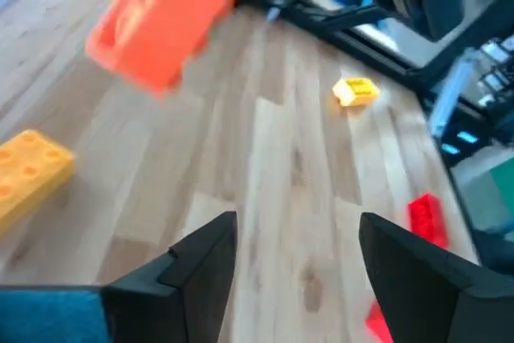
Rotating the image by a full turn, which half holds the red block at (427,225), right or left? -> right
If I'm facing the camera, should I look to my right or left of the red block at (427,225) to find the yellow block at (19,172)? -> right
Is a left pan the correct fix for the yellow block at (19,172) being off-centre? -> yes
